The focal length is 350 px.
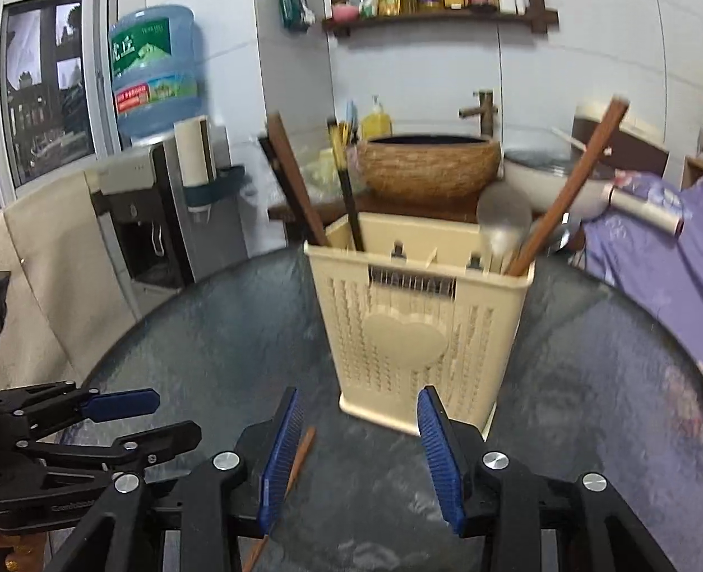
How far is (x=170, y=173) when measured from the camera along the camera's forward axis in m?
0.758

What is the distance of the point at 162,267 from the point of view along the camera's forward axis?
3.163 feet

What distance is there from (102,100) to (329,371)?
1.158 metres

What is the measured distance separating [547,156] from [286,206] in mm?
685

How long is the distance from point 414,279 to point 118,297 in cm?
113.2

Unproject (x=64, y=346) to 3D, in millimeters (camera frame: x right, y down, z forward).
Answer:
(-887, 168, 780)

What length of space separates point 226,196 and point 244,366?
0.623 meters

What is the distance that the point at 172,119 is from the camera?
2.561ft

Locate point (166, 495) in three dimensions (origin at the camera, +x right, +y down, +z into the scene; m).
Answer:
(-0.047, 0.052, 0.066)

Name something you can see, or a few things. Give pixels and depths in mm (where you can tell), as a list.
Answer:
- metal spoon (502,219): 194 mm
- cream utensil caddy (415,337): 213 mm
- loose chopstick (303,451)
- woven basin (432,168): 725 mm
- purple flowered cloth (695,292)
- wooden stand (415,207): 779 mm

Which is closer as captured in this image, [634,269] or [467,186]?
[634,269]

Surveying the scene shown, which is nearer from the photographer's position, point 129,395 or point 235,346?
point 129,395

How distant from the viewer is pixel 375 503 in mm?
214

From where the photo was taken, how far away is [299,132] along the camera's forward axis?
0.994 m

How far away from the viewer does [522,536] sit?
48 mm

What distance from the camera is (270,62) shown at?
0.800 metres

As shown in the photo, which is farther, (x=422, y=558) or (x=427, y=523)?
(x=427, y=523)

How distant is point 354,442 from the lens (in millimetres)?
264
